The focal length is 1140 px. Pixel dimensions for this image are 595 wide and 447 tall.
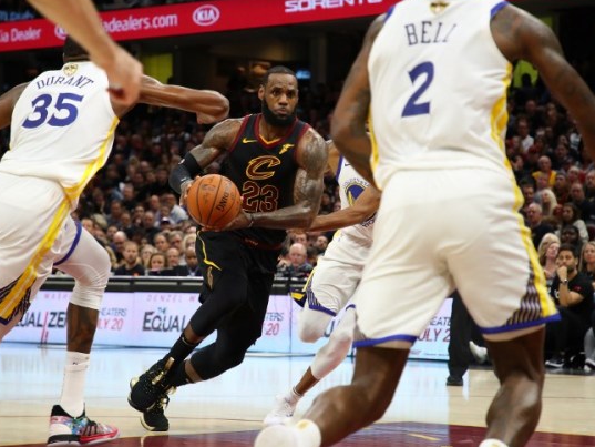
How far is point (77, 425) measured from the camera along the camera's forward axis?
6.42 m

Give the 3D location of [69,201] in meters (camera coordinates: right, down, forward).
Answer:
(-1.22, -0.12, 6.06)

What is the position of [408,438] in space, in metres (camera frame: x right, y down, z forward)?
(0.66, 1.28, 6.80)

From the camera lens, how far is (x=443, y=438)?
22.4ft

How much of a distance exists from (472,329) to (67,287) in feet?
23.0

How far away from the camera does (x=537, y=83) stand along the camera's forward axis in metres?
21.2

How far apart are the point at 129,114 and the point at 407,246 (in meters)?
27.0

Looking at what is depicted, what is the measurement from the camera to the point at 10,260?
19.3 ft

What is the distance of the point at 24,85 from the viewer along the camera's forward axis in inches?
249

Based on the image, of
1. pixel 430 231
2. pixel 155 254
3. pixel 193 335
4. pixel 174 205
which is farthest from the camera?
pixel 174 205

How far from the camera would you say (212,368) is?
7.19m

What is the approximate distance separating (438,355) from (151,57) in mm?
18672

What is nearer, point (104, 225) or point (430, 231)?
point (430, 231)

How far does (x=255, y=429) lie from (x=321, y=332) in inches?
32.0

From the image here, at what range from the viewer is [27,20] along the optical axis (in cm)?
2896

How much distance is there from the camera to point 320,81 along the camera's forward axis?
27.5 metres

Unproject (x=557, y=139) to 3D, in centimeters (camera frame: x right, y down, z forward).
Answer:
(416, -134, 1826)

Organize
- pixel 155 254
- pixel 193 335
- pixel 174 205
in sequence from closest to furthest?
pixel 193 335, pixel 155 254, pixel 174 205

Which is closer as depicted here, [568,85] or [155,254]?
[568,85]

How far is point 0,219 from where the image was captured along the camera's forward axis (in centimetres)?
589

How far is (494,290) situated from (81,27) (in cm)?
173

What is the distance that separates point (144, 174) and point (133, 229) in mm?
3653

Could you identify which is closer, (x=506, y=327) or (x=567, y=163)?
(x=506, y=327)
